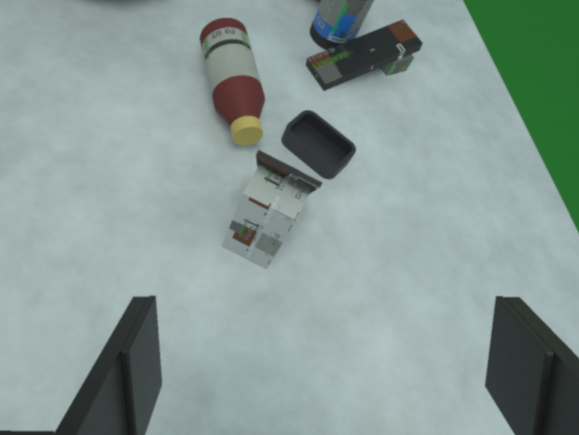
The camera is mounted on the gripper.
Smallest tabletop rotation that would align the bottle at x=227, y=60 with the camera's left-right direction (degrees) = 76°
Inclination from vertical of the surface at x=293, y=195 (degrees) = 90°
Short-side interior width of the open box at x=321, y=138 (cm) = 3.8 cm
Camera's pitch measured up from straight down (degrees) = 34°
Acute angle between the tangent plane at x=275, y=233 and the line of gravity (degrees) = 0°
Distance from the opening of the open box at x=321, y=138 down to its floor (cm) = 1.5 cm
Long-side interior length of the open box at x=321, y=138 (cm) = 6.2 cm
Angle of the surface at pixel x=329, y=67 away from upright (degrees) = 77°
